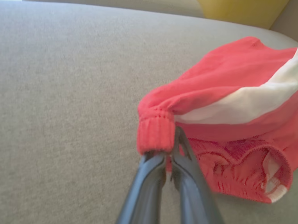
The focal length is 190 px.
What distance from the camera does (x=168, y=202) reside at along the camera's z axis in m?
0.162

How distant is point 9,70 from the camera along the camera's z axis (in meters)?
0.208

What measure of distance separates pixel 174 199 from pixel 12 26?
293 mm

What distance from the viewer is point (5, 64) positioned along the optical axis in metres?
0.213

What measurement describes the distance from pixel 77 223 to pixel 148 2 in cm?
62.3

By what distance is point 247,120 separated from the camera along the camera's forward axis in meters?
0.121

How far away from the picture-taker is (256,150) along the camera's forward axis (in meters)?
0.178

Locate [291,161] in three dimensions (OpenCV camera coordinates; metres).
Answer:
(0.159, 0.055, 0.193)

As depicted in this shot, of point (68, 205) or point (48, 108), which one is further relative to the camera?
point (48, 108)

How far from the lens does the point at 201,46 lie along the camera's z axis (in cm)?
34.1

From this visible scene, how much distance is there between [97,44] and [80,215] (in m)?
0.213

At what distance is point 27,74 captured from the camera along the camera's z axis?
20.9cm

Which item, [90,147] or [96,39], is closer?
[90,147]

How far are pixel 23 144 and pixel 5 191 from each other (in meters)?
0.037

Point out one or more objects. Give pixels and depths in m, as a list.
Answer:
- garment (249, 162): 0.176 m

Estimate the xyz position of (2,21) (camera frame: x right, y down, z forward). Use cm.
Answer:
(-19.5, -12.0, 26.6)

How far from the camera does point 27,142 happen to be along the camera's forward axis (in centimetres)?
16.3
